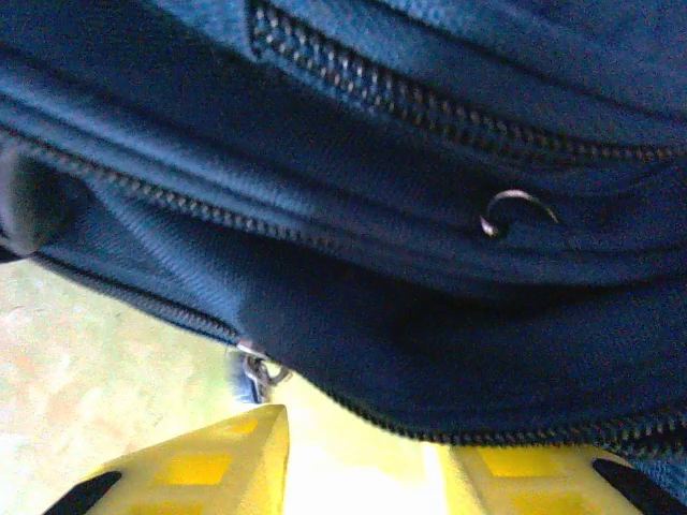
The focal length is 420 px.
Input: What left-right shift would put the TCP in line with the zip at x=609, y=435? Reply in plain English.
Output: To line the gripper up with the zip at x=609, y=435, it needs to move 0.038 meters right.
